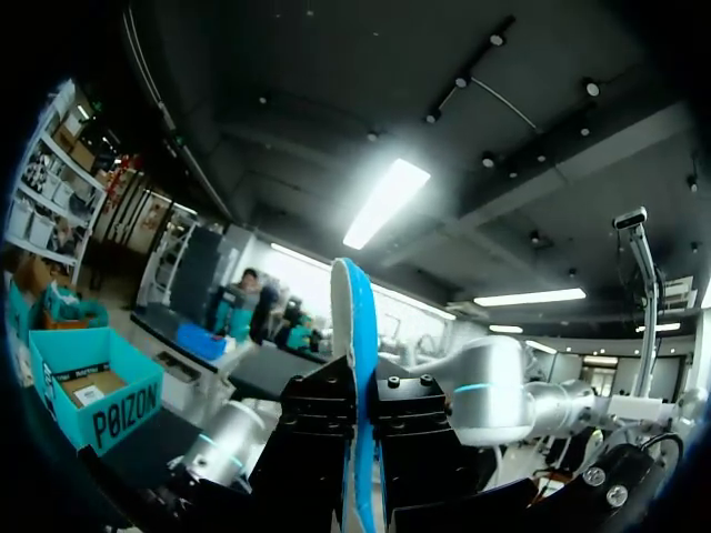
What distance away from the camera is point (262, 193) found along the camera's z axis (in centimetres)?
377.9

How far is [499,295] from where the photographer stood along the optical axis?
3.58m

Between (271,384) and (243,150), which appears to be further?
(243,150)

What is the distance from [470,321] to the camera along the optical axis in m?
4.78

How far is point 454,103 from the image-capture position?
1371mm

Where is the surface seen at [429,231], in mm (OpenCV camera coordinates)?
(836, -512, 2809)

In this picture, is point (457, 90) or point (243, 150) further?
point (243, 150)

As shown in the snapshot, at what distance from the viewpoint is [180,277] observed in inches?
58.15

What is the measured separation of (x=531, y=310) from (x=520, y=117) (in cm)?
392.7

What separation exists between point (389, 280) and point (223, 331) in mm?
3121

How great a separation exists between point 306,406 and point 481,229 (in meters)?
2.97

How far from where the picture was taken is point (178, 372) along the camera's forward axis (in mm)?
1145

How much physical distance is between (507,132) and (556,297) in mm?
2515

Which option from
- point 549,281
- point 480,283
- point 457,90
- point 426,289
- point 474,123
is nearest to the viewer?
point 457,90

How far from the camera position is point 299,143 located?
7.900 ft

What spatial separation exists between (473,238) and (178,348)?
310.8 centimetres

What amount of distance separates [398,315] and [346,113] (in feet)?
11.86

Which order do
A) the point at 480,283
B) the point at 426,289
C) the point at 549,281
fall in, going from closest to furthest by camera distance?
the point at 549,281 → the point at 480,283 → the point at 426,289

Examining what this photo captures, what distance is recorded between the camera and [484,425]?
9.78 inches

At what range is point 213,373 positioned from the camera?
105.8 centimetres

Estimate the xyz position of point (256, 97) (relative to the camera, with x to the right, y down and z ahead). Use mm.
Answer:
(-1143, -1894, 1812)

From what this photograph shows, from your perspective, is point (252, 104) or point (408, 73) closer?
point (408, 73)

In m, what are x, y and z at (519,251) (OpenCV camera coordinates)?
(2.134, -0.288, 2.669)
